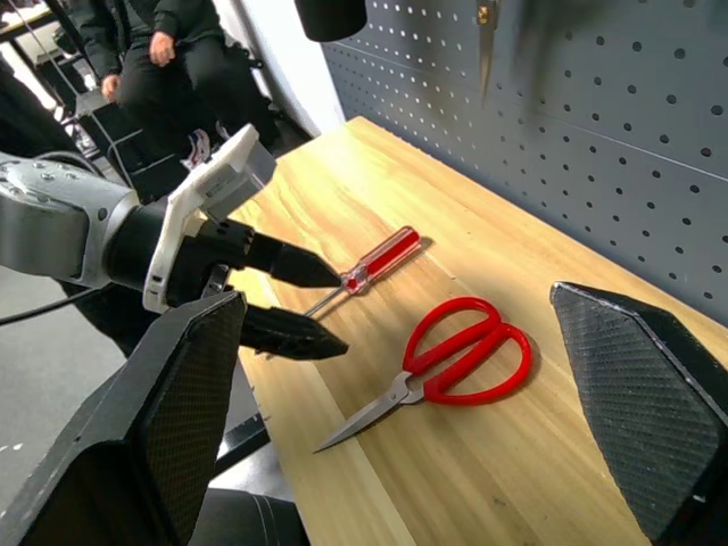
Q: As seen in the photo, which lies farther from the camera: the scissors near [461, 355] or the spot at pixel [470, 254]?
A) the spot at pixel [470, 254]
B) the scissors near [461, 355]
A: A
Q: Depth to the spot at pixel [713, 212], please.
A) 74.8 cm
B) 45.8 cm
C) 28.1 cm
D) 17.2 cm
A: C
